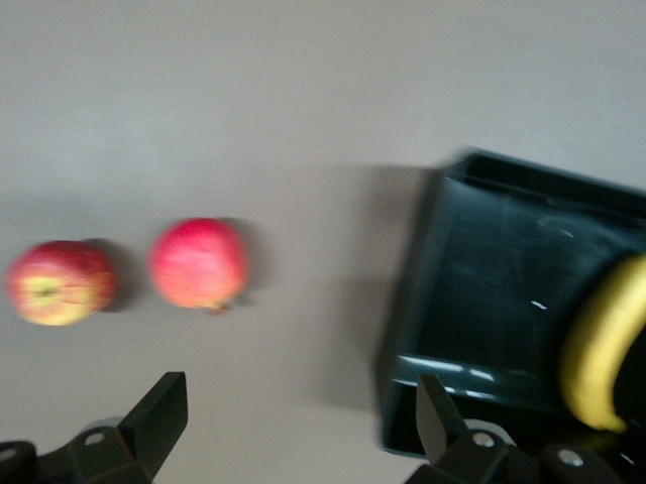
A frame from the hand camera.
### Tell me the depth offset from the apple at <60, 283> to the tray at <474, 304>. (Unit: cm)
7.9 centimeters

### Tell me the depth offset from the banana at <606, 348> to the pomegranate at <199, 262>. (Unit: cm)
-5.5 centimeters

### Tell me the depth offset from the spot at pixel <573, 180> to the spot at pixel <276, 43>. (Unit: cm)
6.1 centimeters

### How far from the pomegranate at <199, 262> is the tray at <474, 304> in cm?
26.8 centimeters

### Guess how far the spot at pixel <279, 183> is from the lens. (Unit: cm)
36.7 centimeters

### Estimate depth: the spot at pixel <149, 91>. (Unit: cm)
34.8 centimeters

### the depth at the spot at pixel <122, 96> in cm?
34.8 centimeters

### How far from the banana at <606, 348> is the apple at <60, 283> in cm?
48.4 centimeters

